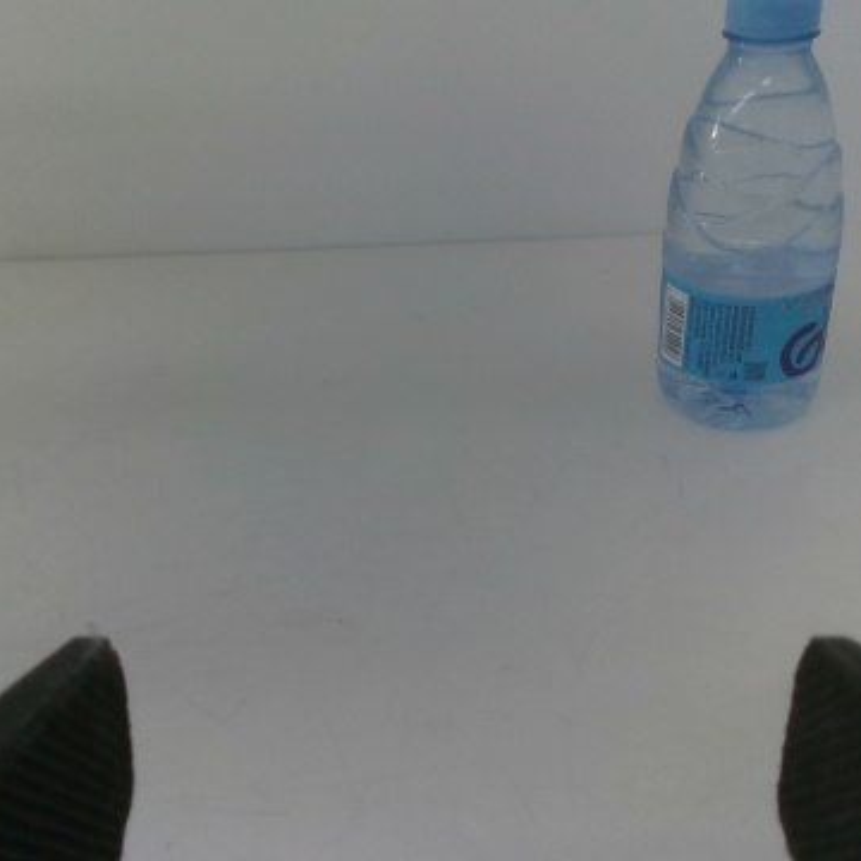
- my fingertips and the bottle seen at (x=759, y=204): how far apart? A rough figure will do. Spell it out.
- three hundred twenty-four millimetres
